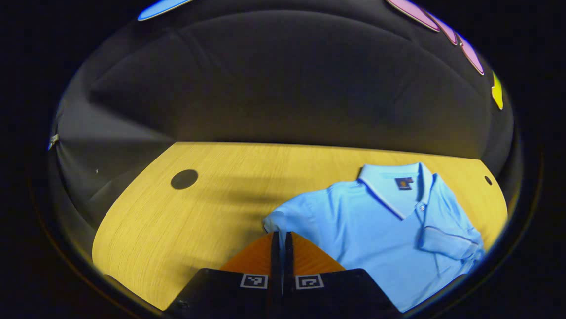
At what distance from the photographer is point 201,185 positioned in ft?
0.725

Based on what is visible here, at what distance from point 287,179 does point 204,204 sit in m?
0.126

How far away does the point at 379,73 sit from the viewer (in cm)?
15.4

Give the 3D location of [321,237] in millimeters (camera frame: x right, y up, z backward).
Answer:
(40, -95, -148)

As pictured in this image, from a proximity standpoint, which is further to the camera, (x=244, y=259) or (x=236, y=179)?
(x=236, y=179)

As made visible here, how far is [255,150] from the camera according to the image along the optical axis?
0.290 m

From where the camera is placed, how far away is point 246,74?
17.9 cm

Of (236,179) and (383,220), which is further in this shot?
(236,179)

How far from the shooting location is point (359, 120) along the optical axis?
0.228 meters

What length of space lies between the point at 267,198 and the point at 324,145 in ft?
0.513

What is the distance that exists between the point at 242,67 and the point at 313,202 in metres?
0.218

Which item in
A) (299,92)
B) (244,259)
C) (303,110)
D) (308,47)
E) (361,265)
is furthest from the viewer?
(303,110)

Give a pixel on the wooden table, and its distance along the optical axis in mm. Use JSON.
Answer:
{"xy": [191, 219], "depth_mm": 170}

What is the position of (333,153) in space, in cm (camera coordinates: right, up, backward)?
(9.0, 1.3, -27.9)

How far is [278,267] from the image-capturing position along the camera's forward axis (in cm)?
7.6

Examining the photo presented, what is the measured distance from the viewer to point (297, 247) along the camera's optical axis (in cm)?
10.4

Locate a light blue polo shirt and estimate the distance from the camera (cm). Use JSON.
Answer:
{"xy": [377, 228], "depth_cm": 14.7}

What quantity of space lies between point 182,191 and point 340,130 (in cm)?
27.9

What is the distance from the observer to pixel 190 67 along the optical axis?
16.0 centimetres
